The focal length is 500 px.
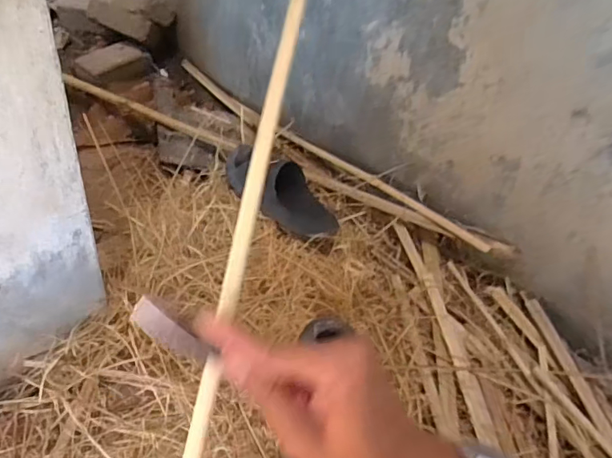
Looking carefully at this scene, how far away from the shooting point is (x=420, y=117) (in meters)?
1.076

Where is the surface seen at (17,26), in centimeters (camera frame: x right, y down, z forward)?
(-26.3, -18.4, 43.1)

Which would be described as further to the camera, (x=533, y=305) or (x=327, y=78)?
(x=327, y=78)

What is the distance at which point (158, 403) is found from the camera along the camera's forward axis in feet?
2.563

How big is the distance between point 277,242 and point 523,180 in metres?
0.444

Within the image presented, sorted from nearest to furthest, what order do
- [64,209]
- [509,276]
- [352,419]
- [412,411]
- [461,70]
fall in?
[352,419]
[64,209]
[412,411]
[461,70]
[509,276]

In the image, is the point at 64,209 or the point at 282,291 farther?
the point at 282,291

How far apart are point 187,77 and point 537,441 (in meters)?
1.248

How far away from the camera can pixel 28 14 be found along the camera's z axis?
0.435 m

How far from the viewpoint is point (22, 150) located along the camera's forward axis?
50.3cm

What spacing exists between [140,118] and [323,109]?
480 millimetres

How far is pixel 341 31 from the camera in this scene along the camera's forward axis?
3.658ft

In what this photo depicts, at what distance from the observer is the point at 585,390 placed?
938 mm

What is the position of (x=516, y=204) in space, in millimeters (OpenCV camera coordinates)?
(369, -35, 1029)

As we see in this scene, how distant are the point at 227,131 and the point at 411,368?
717 millimetres

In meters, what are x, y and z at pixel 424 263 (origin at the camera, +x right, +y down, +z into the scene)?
(0.222, 0.077, 1.062)

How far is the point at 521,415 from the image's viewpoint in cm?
91.6

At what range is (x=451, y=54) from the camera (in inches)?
38.65

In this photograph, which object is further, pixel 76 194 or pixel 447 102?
pixel 447 102

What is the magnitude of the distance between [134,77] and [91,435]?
40.86 inches

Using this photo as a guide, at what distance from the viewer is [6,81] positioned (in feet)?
1.475

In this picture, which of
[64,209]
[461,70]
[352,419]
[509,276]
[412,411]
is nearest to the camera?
[352,419]

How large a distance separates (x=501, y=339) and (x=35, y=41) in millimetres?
885
